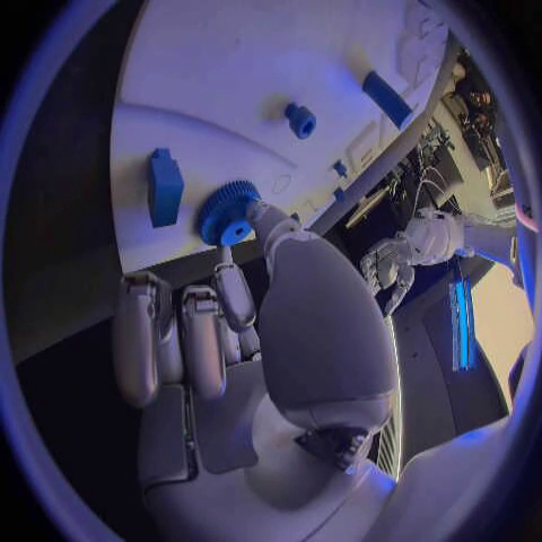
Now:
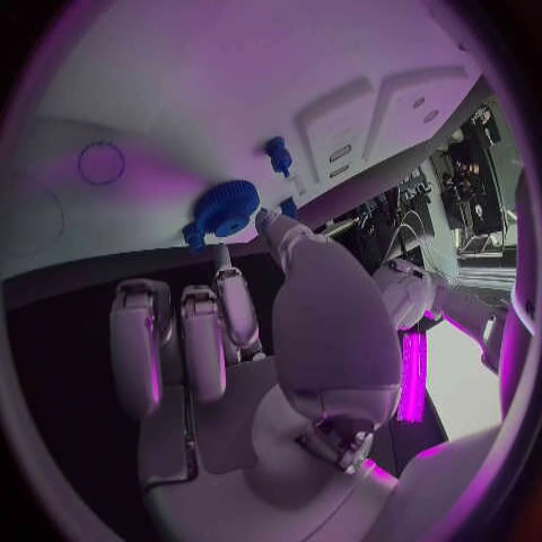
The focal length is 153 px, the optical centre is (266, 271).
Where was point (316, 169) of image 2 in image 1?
[354, 168]
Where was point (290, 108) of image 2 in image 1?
[345, 148]
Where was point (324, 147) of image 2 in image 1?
[359, 156]
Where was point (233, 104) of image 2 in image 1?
[328, 155]
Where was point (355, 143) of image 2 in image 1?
[374, 146]
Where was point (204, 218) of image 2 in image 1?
moved
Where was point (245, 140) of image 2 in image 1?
[327, 166]
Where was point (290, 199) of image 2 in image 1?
[339, 188]
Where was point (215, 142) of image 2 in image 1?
[317, 171]
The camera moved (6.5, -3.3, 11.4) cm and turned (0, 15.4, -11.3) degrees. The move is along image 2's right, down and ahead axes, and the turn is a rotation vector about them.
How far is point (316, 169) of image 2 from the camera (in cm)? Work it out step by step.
In image 1: (354, 168)
Lens distortion: too large to triangulate
Depth by eye ≈ 14.5 cm
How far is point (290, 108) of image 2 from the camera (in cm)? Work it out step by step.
In image 1: (345, 148)
Lens distortion: too large to triangulate
Depth by eye ≈ 6.9 cm
